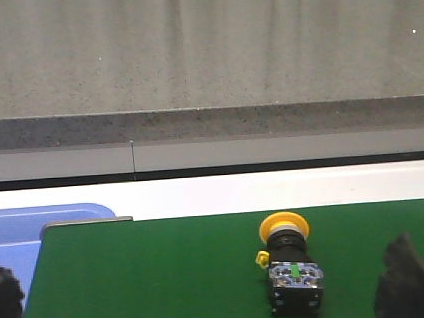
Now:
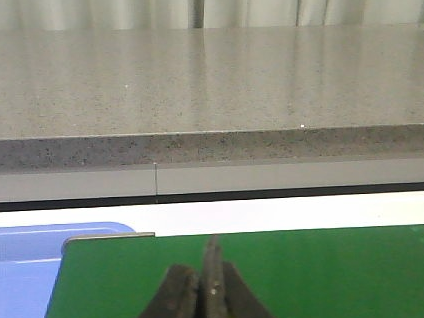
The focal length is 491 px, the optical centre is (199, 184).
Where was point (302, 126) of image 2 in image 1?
[277, 102]
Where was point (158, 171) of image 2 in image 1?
[135, 149]
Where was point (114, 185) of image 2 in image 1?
[91, 163]
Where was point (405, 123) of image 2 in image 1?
[378, 96]
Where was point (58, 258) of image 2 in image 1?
[39, 242]
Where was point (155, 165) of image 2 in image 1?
[132, 143]
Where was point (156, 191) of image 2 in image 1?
[134, 168]
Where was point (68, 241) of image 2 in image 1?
[46, 227]
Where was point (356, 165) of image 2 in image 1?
[330, 138]
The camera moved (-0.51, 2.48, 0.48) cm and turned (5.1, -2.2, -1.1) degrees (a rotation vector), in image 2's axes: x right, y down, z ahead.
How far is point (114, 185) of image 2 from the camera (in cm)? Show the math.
Same point in image 1: (91, 163)
Lens distortion: small
Corrected for the turn = (91, 163) rotated by (-5.1, 2.2, 1.1) degrees = (111, 205)
Shift in y = 205 − 185 = 20 px
Pixels from centre = 205 − 184 = 21 px
Depth = (focal length × move down − pixels from centre × move ahead) / shift = (491 × 2.48 − 21 × 0.48) / 20 = (1217.68 − 10.08) / 20 = 1207.6 / 20 = 60.4 cm
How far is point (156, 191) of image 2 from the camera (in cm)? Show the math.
Same point in image 1: (134, 168)
Lens distortion: small
Corrected for the turn = (134, 168) rotated by (-5.1, 2.2, 1.1) degrees = (153, 211)
Shift in y = 211 − 191 = 20 px
Pixels from centre = 211 − 184 = 27 px
Depth = (focal length × move down − pixels from centre × move ahead) / shift = (491 × 2.48 − 27 × 0.48) / 20 = (1217.68 − 12.96) / 20 = 1204.72 / 20 = 60.2 cm
